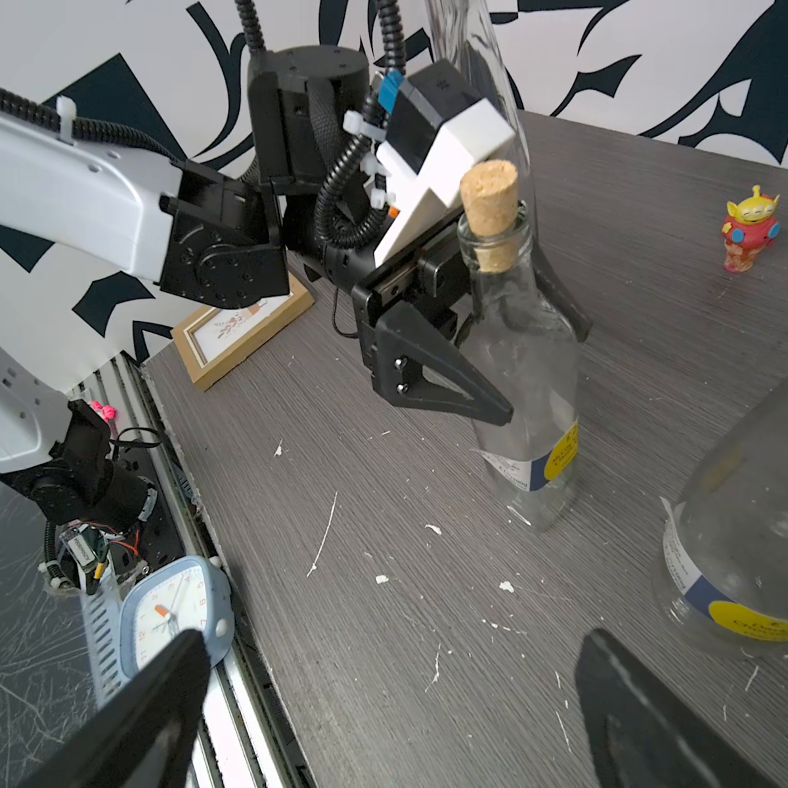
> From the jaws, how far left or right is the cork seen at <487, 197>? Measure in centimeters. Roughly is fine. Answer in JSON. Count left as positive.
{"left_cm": -3}
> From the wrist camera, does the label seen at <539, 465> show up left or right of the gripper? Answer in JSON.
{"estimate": "right"}
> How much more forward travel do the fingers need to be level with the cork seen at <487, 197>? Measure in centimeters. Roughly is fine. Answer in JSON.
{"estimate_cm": 11}
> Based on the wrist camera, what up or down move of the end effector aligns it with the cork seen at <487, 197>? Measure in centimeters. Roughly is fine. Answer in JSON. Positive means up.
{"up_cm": 8}
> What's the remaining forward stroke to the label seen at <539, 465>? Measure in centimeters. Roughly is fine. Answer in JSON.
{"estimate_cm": 16}
